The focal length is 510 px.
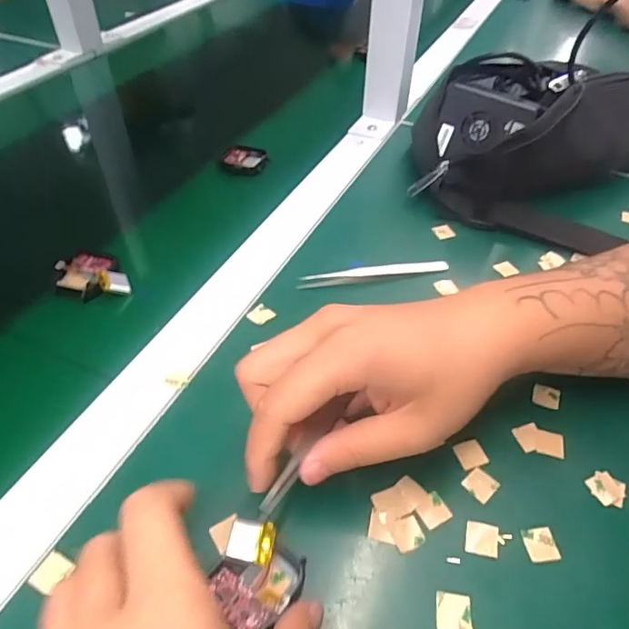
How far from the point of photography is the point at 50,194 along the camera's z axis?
104.1 centimetres

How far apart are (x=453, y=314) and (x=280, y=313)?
14.4 cm

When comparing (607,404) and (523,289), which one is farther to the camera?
(607,404)

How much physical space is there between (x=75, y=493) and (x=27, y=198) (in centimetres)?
92.6

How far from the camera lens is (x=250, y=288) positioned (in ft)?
1.217

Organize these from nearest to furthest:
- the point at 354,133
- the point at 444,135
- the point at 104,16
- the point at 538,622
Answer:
1. the point at 538,622
2. the point at 444,135
3. the point at 354,133
4. the point at 104,16

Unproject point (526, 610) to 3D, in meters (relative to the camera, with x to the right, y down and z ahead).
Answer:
(0.097, 0.135, 0.233)

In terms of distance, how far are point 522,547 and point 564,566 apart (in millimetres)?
21

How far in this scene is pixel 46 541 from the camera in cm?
24.6

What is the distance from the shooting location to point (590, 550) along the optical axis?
10.00 inches

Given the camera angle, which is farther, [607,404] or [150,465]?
[607,404]

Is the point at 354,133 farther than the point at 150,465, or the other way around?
the point at 354,133

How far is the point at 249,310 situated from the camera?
358 mm

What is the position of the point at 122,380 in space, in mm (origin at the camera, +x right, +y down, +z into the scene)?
(-118, 40, 312)

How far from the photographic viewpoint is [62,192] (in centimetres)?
104.5

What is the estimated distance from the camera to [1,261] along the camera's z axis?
101.6cm

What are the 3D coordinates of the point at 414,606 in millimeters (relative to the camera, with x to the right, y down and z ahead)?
(46, 135, 235)

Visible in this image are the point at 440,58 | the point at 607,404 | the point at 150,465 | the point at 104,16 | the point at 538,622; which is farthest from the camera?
the point at 104,16

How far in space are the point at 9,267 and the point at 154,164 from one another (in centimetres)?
48.3

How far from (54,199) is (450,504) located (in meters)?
1.033

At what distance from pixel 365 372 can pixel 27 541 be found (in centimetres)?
18.3

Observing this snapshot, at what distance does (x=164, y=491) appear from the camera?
20.7cm

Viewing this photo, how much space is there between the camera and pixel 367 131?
1.786ft
